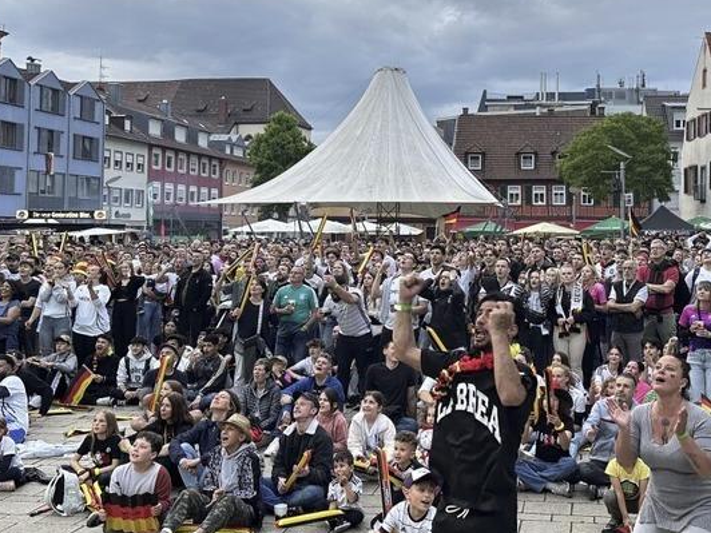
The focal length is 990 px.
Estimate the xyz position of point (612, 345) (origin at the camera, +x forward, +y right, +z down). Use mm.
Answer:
(12291, 3197, 980)

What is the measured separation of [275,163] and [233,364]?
51.1 meters

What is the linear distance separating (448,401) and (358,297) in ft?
27.6

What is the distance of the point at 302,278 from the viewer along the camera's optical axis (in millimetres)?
13330

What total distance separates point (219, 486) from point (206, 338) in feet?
15.8

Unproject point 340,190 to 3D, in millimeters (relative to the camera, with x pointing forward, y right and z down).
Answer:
(19500, -304, -1505)

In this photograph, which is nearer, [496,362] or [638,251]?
[496,362]

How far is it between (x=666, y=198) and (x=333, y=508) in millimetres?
49301

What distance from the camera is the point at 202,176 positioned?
7929 cm

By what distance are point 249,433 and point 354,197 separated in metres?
11.6

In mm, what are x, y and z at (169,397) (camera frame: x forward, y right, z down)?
(9156, -1733, 1217)

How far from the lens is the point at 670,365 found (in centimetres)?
479

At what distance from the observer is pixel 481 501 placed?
3.73 m

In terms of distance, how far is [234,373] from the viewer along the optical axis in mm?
13173

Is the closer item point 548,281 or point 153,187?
point 548,281

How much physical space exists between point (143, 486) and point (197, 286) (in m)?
7.51

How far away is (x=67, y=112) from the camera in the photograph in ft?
195

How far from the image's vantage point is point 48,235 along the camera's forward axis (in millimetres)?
30487

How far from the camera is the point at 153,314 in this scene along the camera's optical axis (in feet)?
51.1

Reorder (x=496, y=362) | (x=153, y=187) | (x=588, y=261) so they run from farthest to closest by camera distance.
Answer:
(x=153, y=187)
(x=588, y=261)
(x=496, y=362)

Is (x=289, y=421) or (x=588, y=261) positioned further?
(x=588, y=261)

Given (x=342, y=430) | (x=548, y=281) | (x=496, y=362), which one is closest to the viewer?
(x=496, y=362)

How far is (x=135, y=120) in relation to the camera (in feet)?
234
